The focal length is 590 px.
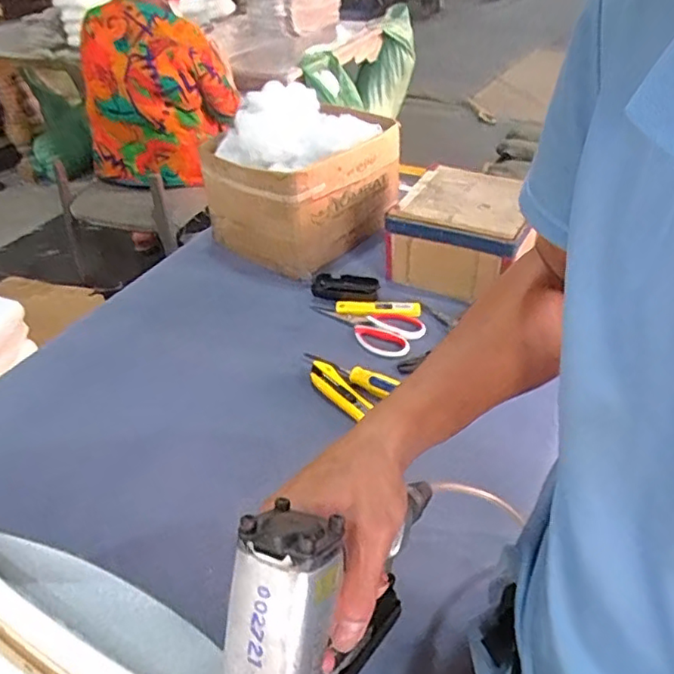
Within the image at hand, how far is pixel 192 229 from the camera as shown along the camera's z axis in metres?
2.086

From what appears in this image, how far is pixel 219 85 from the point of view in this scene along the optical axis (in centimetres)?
195.8

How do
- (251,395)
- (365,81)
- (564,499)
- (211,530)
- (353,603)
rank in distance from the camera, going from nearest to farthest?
1. (353,603)
2. (564,499)
3. (211,530)
4. (251,395)
5. (365,81)

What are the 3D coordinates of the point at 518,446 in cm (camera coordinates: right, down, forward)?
(23.1, 13.9, 75.1)

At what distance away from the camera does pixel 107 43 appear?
1781mm

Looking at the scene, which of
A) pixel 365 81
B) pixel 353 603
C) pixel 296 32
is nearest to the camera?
pixel 353 603

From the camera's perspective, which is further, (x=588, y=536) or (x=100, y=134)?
(x=100, y=134)

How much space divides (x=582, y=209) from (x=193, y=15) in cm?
255.0

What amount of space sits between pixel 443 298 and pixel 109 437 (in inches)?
21.45

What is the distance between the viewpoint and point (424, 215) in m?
0.944

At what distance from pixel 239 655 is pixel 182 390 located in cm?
60.7

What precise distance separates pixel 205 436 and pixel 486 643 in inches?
16.95

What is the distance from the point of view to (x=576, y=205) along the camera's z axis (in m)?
0.301

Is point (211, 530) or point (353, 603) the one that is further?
point (211, 530)

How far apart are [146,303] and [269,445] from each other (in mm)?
417

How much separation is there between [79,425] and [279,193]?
44.7 centimetres

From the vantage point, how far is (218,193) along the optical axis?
1.058 meters

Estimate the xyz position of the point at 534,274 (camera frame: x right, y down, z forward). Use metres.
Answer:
(0.142, -0.045, 0.425)

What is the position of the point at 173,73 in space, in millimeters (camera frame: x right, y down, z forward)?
(-510, -822, 1847)

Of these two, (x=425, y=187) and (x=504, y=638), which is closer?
(x=504, y=638)

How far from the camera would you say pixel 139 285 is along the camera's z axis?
1.066 m

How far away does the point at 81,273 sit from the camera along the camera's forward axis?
97.53 inches

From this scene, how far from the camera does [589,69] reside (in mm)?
286
